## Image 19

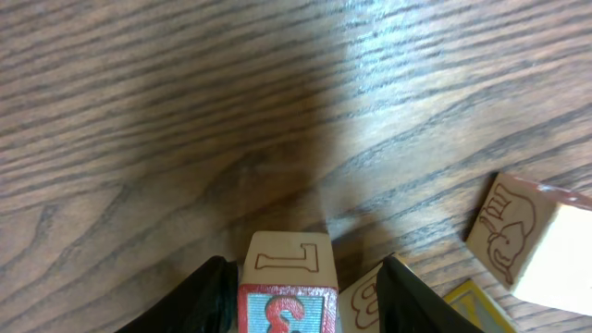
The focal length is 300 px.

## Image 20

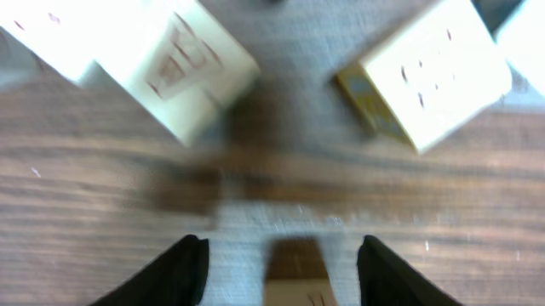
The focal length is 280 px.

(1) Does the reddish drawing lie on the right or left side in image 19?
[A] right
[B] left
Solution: A
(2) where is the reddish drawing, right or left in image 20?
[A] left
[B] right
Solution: A
